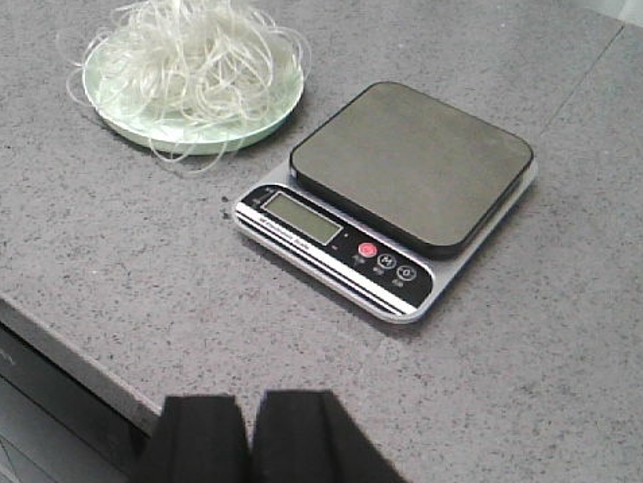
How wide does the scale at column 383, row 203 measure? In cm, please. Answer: 14.2 cm
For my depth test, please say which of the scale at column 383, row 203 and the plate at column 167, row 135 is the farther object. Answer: the plate
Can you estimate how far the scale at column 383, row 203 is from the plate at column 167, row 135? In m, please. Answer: 0.179 m
